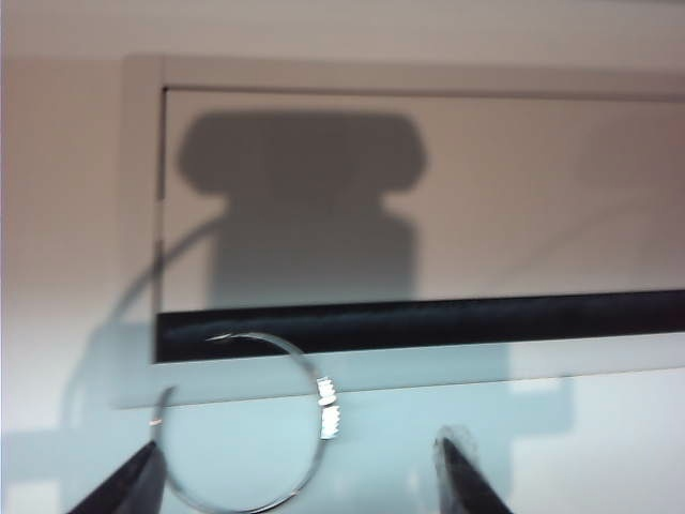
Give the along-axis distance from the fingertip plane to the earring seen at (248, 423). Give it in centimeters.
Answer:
4.6cm in the pointing direction.
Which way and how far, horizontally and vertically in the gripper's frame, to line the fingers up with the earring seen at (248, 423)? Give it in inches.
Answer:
It's 1.0in left and 2.0in down in the gripper's frame.
